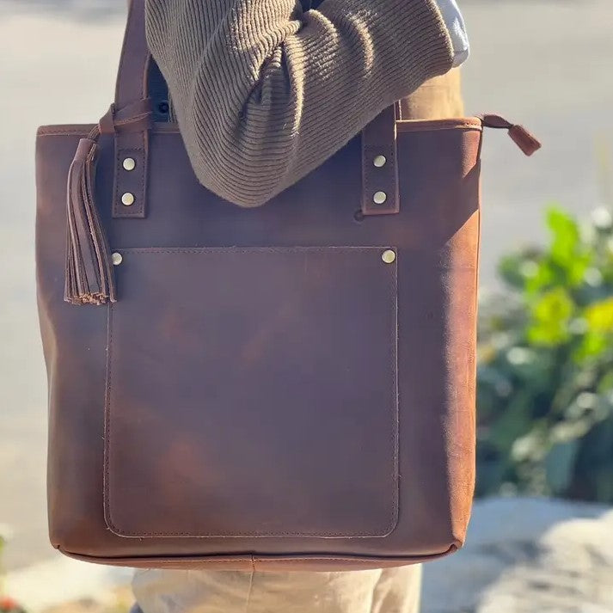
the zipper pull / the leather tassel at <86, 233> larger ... The leather tassel
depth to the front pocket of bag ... 1.184 metres
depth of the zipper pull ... 1.259 metres
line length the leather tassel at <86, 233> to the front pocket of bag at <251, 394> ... 0.177 metres
